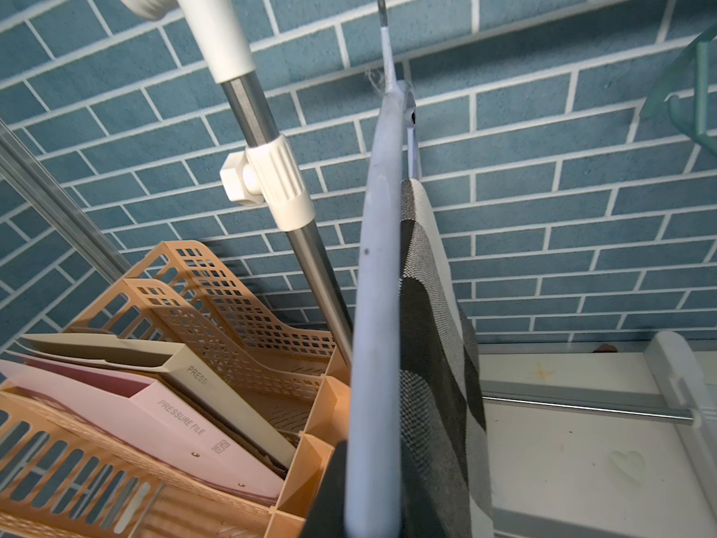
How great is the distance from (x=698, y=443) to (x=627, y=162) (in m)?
0.314

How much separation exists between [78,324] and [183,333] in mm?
125

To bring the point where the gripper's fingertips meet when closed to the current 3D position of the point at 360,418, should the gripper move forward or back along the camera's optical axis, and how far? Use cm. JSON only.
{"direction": "back", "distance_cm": 2.7}

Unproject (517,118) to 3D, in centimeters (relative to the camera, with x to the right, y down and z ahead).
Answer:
(16.7, -14.6, 31.8)

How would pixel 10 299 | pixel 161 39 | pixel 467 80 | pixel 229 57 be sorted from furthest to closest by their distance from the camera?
pixel 10 299 → pixel 161 39 → pixel 467 80 → pixel 229 57

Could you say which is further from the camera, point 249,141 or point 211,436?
point 211,436

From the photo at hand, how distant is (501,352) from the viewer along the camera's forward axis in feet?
1.686

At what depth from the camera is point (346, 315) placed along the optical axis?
260 mm

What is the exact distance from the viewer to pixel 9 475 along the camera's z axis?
330 mm

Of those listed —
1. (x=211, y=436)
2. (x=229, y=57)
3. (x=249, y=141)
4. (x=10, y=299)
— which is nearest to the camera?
(x=229, y=57)

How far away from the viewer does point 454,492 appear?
10.5cm

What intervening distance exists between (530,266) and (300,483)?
44.2 centimetres

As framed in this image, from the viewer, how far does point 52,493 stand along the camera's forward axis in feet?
1.172

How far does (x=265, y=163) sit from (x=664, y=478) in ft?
1.739

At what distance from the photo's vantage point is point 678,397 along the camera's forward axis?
0.371 metres

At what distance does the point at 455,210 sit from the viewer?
0.394 m

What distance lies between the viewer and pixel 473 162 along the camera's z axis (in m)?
0.353

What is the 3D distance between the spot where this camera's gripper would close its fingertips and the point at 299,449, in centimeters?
31.7

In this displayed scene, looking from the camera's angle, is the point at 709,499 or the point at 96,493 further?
the point at 96,493

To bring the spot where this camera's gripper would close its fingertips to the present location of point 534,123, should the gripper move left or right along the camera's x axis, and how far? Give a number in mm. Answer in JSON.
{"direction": "right", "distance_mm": 182}

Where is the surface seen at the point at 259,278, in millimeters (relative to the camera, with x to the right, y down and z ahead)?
(-174, 18, 537)

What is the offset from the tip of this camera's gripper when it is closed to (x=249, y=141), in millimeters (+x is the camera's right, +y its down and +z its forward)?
(-63, -120, 79)

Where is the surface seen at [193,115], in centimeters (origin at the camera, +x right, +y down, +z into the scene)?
(-20.1, -17.4, 37.8)

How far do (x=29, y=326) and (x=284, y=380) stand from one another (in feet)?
1.241

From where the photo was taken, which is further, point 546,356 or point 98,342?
point 546,356

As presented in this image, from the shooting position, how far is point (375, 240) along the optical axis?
0.084 m

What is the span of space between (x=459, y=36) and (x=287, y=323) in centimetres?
49.7
